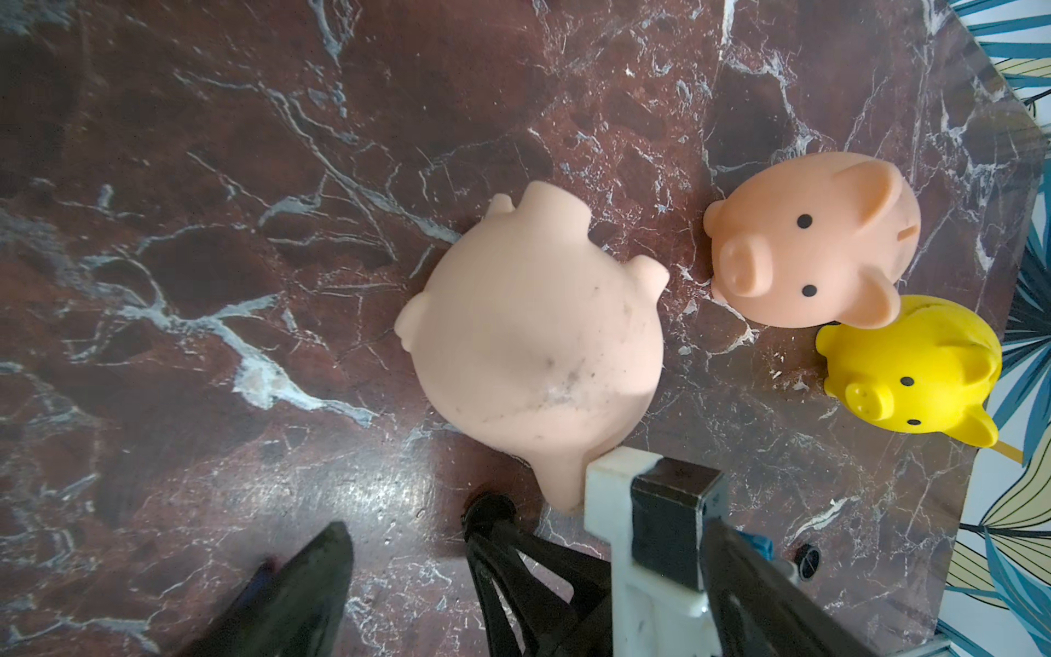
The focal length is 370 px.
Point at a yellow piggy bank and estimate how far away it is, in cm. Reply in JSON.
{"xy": [914, 373], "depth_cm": 28.3}
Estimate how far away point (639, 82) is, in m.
0.25
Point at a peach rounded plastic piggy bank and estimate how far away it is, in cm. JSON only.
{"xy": [815, 231], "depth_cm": 20.2}
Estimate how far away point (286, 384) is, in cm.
18.3
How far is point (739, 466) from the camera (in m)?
0.33
